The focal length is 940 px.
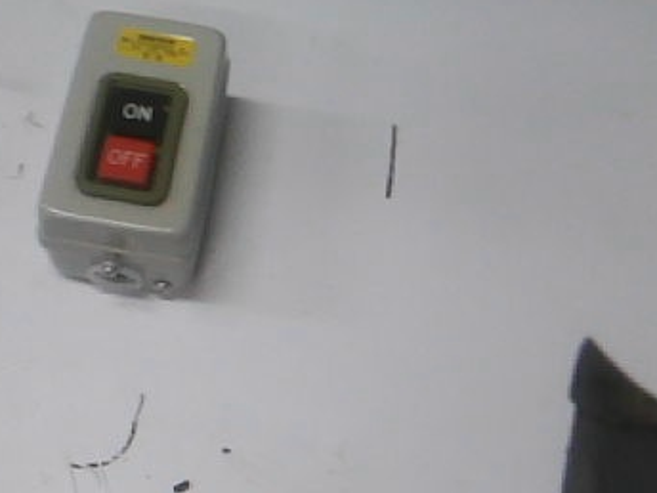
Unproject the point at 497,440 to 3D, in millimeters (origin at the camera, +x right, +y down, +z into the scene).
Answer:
(61, 71, 357)

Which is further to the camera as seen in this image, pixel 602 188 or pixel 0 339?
pixel 602 188

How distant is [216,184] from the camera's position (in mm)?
387

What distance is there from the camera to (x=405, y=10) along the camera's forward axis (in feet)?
1.462

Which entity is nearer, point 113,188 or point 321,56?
point 113,188

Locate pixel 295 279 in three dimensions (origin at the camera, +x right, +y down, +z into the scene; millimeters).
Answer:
(-13, 13, 374)

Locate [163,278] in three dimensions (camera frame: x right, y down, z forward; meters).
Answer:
(-0.061, 0.012, 0.347)

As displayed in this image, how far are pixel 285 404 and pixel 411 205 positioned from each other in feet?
0.335

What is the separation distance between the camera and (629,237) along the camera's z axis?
405mm

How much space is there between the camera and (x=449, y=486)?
34.6cm

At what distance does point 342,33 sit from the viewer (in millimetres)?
434

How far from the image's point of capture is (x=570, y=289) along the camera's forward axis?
1.279ft

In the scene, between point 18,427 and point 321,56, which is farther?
point 321,56

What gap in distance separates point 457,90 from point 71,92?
17.7 centimetres

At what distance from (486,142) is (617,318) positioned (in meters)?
0.091

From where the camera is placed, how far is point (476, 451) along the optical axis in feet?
1.159

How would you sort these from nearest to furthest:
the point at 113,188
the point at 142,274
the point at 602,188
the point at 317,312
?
the point at 113,188
the point at 142,274
the point at 317,312
the point at 602,188

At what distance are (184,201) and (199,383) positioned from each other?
0.071 metres

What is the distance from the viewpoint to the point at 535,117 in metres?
0.427

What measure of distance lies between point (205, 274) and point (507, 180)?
0.137m

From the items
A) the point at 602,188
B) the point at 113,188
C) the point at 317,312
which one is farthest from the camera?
the point at 602,188

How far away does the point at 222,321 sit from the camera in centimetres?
36.1

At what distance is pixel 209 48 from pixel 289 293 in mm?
100
